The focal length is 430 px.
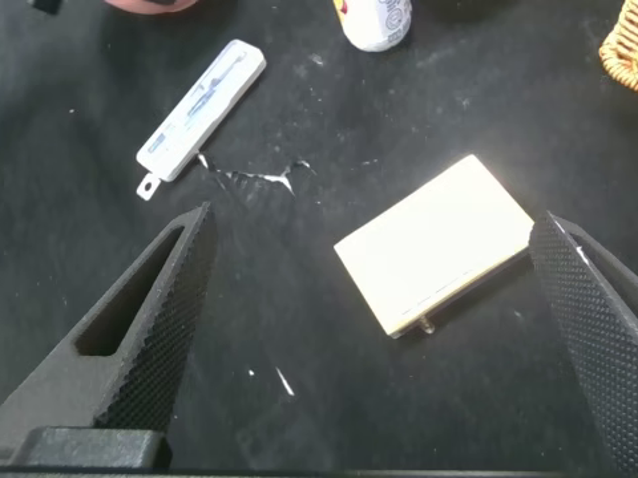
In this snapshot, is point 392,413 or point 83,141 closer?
point 392,413

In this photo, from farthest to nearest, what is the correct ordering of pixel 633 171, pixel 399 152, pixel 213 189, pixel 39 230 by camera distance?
pixel 39 230 → pixel 213 189 → pixel 399 152 → pixel 633 171

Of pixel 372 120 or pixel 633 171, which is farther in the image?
pixel 372 120

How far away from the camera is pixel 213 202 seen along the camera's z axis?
0.319 metres

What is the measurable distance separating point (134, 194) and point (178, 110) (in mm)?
75

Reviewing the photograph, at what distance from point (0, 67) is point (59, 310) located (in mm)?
313

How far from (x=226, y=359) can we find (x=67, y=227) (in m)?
0.193

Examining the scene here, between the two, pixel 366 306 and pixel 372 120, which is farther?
pixel 372 120

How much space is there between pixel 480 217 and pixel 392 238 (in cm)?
4.9

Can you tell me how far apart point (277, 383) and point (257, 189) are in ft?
0.437

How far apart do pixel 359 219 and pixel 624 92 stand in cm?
17.2

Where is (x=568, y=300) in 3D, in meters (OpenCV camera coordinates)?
(0.060, 0.015, 0.101)

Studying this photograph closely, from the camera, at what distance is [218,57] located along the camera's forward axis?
0.356m

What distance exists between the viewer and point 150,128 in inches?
14.52

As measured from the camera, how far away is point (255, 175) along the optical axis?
0.314 m

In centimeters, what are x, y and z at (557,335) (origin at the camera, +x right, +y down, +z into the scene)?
(12.1, 4.9, 21.2)

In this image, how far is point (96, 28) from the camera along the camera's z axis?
1.461 ft

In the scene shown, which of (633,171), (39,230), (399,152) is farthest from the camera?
(39,230)

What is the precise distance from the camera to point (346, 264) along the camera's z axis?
0.808ft

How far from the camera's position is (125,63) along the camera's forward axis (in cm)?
41.1

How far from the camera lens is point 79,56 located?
439mm

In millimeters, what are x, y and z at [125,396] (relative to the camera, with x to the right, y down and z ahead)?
(-32, 27, 74)

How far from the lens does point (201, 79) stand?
1.161ft
